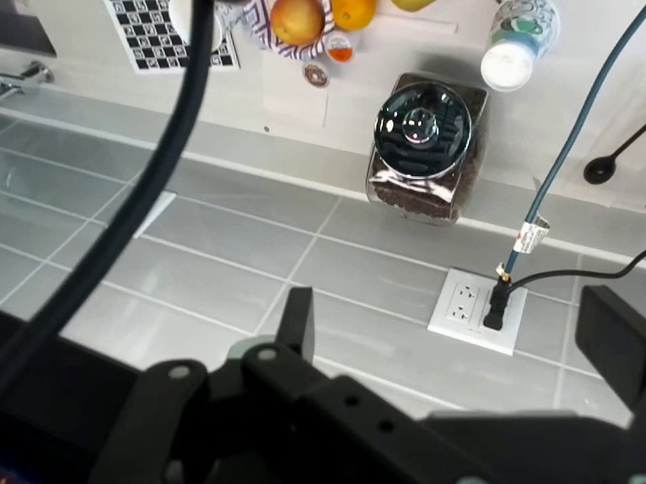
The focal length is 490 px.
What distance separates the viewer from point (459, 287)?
28.18 inches

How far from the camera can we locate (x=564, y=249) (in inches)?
28.43

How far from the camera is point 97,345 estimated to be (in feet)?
2.46

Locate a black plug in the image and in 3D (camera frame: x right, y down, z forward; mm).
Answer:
[496, 306], at (239, 89, 665)

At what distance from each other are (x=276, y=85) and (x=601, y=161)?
0.56m

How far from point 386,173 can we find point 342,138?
0.799 feet

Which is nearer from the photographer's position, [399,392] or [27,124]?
[399,392]

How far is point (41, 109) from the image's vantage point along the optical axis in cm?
121.4

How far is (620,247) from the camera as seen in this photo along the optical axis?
709mm

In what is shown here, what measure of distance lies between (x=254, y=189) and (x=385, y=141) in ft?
1.08

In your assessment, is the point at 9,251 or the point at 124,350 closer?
the point at 124,350

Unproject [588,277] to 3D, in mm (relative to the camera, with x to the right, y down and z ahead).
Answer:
(383, 51, 689)

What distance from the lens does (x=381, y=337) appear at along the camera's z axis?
0.69 m

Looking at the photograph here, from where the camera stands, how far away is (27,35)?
45.52 inches

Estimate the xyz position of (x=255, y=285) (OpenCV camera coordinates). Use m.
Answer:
(-0.105, 0.068, 0.780)

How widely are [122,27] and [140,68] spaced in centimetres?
7.6

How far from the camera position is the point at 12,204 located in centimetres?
99.9

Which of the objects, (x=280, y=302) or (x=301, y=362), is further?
(x=280, y=302)
